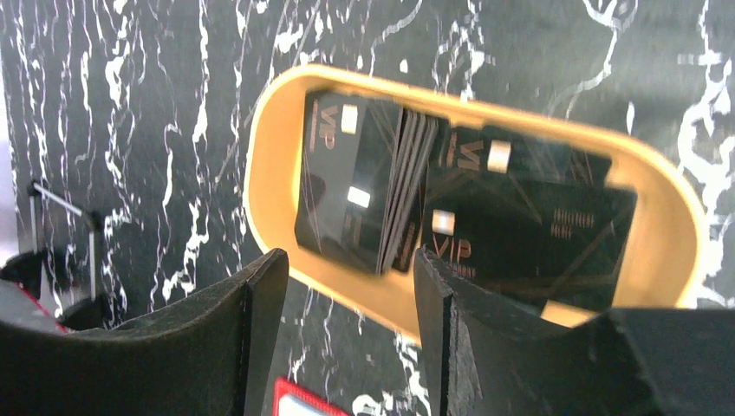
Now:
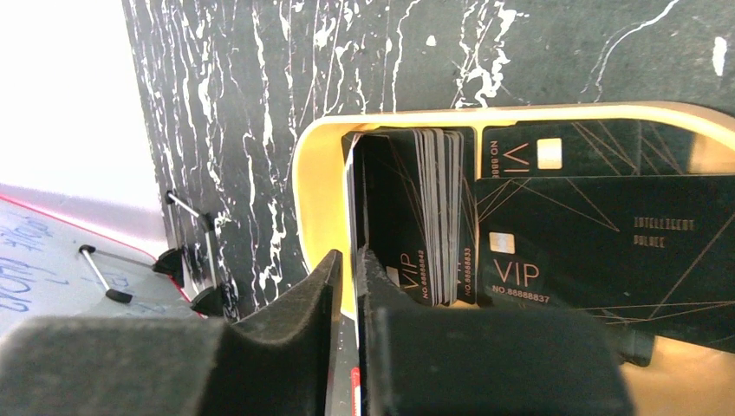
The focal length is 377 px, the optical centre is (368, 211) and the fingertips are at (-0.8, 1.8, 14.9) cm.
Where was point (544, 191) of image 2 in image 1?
[489, 184]
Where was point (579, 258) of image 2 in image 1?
[507, 244]
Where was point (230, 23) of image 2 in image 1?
[167, 6]
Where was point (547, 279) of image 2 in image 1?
[476, 256]
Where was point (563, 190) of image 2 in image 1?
[504, 184]
